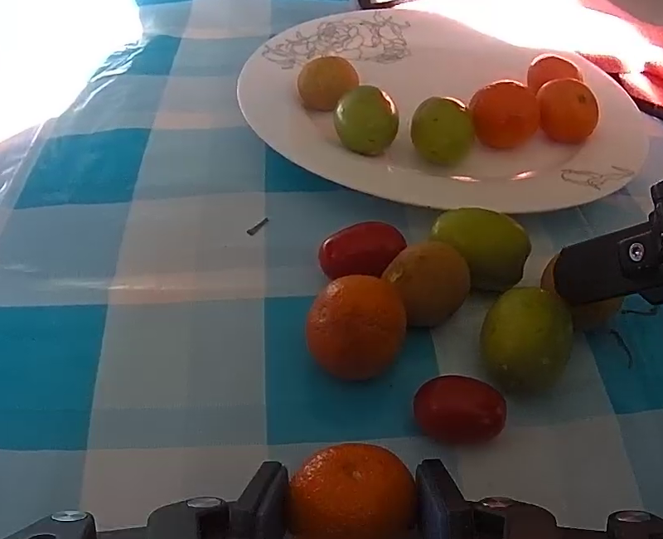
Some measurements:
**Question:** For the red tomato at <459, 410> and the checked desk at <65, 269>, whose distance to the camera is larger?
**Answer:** Probably the checked desk.

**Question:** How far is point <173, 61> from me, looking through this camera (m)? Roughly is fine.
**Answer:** Roughly 0.35 m.

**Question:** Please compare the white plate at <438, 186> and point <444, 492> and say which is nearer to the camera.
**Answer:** Closer: point <444, 492>

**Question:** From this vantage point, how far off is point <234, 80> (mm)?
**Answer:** I'd estimate 333 mm.

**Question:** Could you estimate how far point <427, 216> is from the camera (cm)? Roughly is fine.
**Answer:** I'd estimate 25 cm.

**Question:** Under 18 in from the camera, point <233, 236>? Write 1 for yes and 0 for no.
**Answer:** 1

